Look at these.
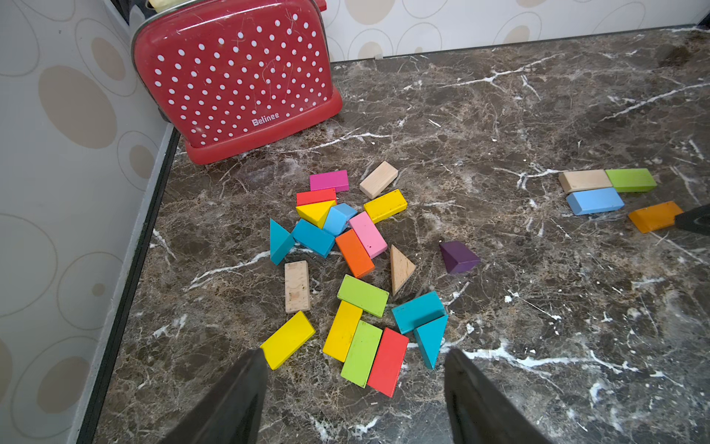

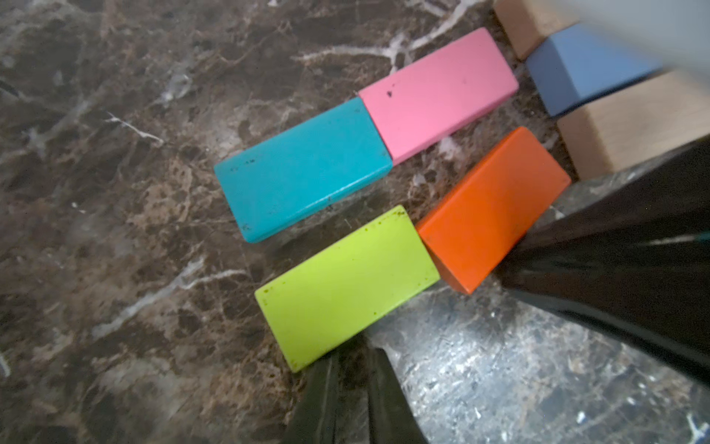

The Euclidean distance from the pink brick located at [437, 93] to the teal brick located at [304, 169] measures 6 cm.
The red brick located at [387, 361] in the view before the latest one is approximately 3 cm in width.
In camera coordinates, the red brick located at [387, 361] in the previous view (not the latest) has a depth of 28 cm.
